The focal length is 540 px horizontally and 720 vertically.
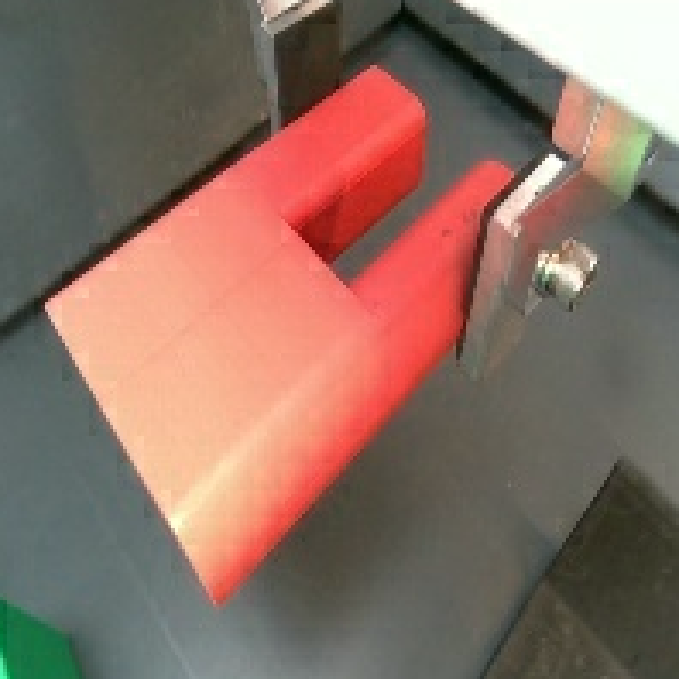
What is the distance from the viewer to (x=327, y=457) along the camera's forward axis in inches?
4.63

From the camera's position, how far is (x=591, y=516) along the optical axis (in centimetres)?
16.9

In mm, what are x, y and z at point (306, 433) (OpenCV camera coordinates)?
(-7, 15, 113)

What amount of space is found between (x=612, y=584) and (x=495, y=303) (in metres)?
0.094

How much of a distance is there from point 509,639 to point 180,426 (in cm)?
12.4

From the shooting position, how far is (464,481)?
0.202 m

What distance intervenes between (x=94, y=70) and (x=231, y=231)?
149 millimetres

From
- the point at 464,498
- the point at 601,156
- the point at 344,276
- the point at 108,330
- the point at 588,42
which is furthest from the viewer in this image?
the point at 344,276

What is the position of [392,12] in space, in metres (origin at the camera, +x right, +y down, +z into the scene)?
(0.031, -0.142, 0.313)

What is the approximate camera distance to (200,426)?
108 mm

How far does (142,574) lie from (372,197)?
0.420ft

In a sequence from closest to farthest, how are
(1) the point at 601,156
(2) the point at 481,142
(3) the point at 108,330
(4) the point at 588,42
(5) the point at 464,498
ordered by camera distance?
1. (4) the point at 588,42
2. (1) the point at 601,156
3. (3) the point at 108,330
4. (5) the point at 464,498
5. (2) the point at 481,142

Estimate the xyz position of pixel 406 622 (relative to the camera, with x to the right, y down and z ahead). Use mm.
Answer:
(23, 73, 181)

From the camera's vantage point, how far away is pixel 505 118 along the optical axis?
287 mm

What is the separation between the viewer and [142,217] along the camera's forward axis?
0.257 metres

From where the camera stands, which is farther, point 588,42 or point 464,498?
point 464,498

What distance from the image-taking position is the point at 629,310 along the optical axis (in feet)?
0.765

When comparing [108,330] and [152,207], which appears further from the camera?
[152,207]

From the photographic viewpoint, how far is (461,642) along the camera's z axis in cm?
17.8

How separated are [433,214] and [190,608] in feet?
0.426

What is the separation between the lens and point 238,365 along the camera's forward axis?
116 mm

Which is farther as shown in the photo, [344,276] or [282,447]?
[344,276]
